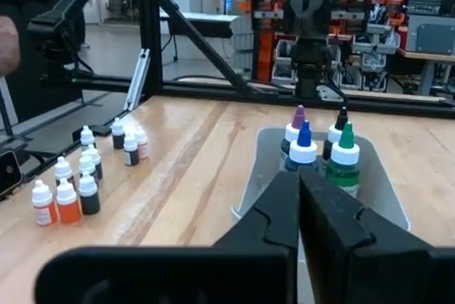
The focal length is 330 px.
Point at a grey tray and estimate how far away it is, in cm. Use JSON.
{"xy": [378, 196], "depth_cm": 31.8}
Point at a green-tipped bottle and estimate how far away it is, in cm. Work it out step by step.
Pixel: (343, 172)
Opposite edges: (330, 159), (358, 159)
Apparent size = 358 − 330 = 28 px
Actual size ≈ 2.8 cm
Depth = focal length × actual size / apparent size = 330 × 2.8 / 28 = 33.0 cm
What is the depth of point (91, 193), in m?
0.36
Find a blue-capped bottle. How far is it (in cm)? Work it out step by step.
Pixel: (302, 151)
Opposite edges: (290, 146), (315, 145)
Apparent size = √((315 − 290)² + (146 − 145)²) = 25 px
Actual size ≈ 2.6 cm
Depth = focal length × actual size / apparent size = 330 × 2.6 / 25 = 34.3 cm
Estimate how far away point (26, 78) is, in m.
2.41
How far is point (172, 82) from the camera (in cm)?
82.0
